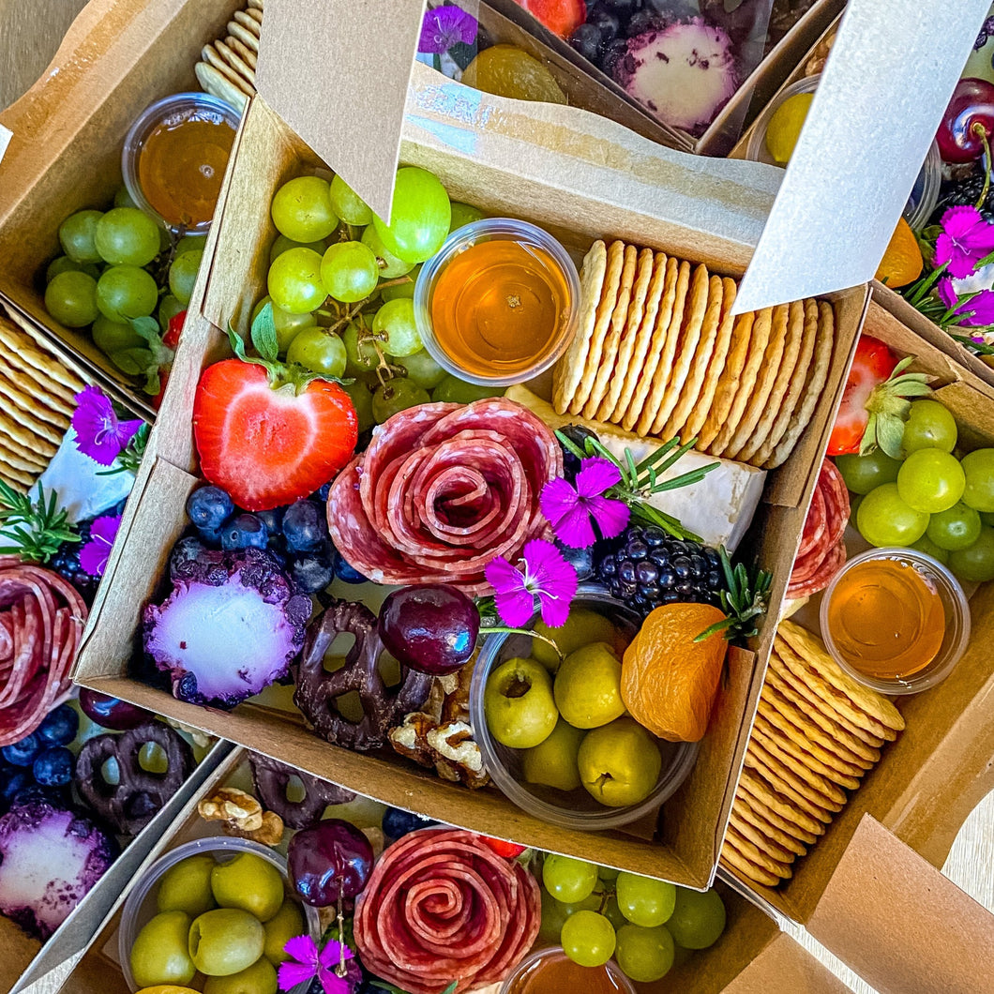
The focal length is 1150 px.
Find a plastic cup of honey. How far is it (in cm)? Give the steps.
Position in the image: (498, 301)
Edge pixels: (446, 370), (548, 233)
Size in the image = √((548 - 446)² + (370 - 233)²) = 171 px
Real size ≈ 4.7 cm
Distance = focal length × real size / size in the image = 1150 × 4.7 / 171 = 31.6 cm
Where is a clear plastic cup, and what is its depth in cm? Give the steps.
Position in the image: (513, 759)
Edge pixels: (511, 635), (616, 826)
Size in the image = √((616 - 511)² + (826 - 635)²) = 218 px
Real size ≈ 5.8 cm
Distance = focal length × real size / size in the image = 1150 × 5.8 / 218 = 30.6 cm
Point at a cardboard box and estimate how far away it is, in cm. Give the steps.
Position in the image: (577, 216)
Edge pixels: (428, 812), (511, 102)
Size in the image = √((511 - 428)² + (812 - 102)²) = 715 px
Real size ≈ 18.1 cm
Distance = focal length × real size / size in the image = 1150 × 18.1 / 715 = 29.1 cm
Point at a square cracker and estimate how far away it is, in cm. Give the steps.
Position in the image: (584, 327)
Edge pixels: (559, 413), (602, 242)
Size in the image = √((602 - 559)² + (413 - 242)²) = 176 px
Real size ≈ 4.6 cm
Distance = focal length × real size / size in the image = 1150 × 4.6 / 176 = 30.1 cm
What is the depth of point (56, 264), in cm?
33.8
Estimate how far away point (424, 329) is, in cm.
30.9
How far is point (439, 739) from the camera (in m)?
0.303
